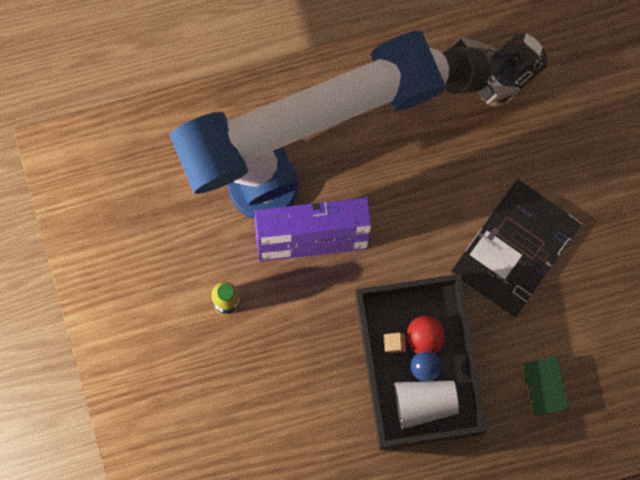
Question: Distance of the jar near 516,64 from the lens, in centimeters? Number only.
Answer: 489

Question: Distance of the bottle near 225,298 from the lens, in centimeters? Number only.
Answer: 490

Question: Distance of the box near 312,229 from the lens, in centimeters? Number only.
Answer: 478

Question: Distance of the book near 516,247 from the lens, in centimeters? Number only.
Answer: 504

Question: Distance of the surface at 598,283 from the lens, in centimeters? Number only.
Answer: 504

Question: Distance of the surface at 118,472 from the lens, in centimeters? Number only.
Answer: 497

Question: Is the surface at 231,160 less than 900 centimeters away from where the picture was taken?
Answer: Yep

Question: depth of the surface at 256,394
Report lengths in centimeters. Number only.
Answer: 500

